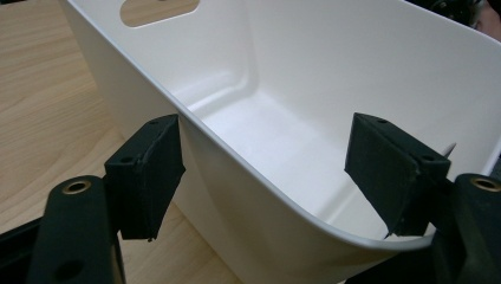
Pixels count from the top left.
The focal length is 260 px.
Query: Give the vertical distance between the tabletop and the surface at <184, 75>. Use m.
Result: 0.039
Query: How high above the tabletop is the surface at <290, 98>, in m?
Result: 0.025
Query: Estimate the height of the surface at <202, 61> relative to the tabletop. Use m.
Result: 0.046
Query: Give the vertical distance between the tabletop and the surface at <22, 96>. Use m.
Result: 0.000
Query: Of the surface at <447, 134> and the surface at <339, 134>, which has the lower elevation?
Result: surface at <339, 134>
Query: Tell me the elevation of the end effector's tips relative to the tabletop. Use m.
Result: 0.135
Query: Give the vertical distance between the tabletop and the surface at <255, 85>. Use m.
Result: 0.021
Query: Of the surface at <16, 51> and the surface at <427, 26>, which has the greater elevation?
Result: surface at <427, 26>
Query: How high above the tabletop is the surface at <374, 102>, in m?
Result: 0.067
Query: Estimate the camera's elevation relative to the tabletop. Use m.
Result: 0.213
